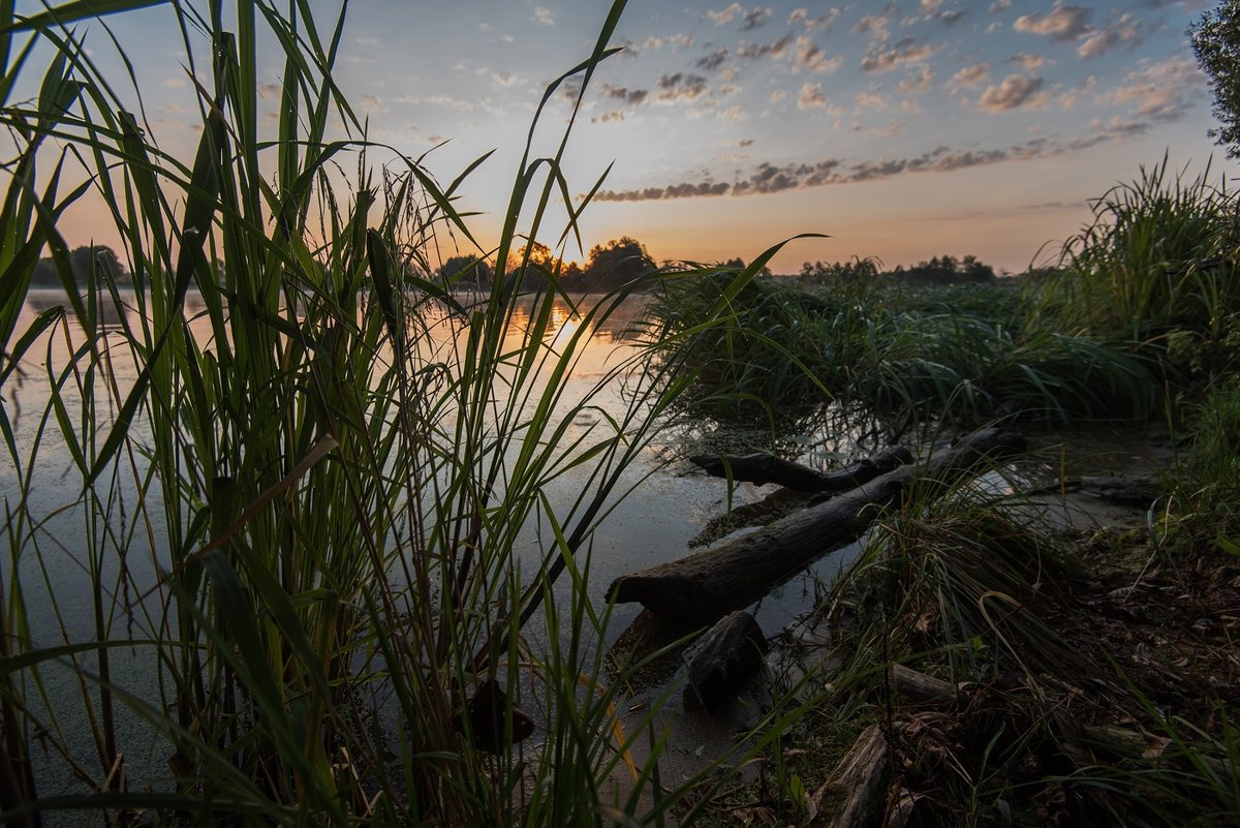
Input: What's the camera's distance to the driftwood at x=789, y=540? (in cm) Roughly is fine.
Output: about 372 centimetres
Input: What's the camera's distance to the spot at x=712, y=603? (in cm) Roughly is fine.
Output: about 327 centimetres
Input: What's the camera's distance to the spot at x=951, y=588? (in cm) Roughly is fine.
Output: about 279 centimetres
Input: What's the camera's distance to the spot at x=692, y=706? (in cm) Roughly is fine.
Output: about 277 centimetres
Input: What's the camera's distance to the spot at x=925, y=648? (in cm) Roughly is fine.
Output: about 280 centimetres
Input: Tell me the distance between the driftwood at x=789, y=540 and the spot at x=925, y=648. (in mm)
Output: about 987 millimetres
